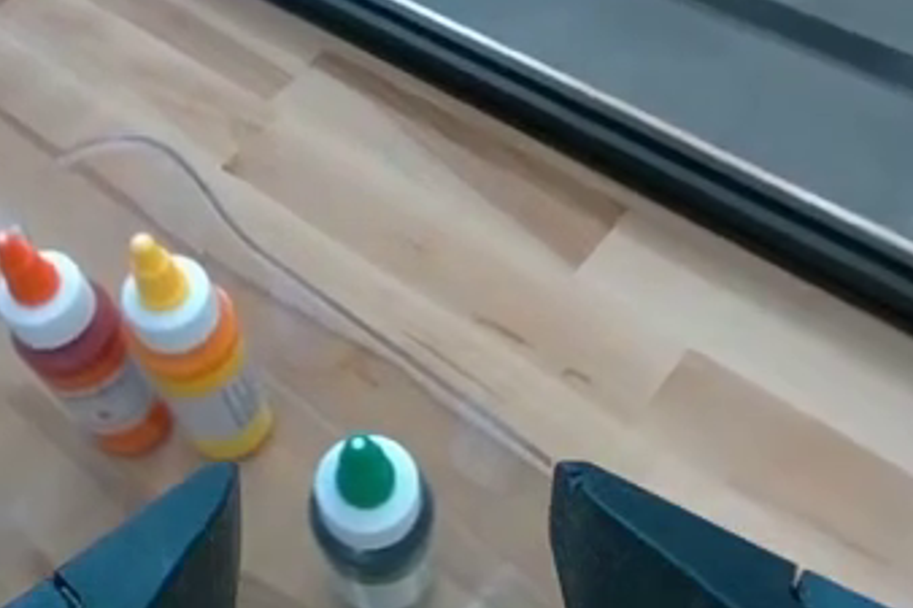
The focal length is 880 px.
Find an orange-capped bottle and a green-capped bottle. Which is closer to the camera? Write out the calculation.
Orange-capped bottle: at (71, 344), depth ≈ 27.5 cm
Green-capped bottle: at (371, 522), depth ≈ 22.1 cm
Comparison: 22.1 < 27.5
Closer to the camera: green-capped bottle
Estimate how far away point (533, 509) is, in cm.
32.0
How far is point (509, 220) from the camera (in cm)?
38.1
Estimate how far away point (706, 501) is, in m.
0.315
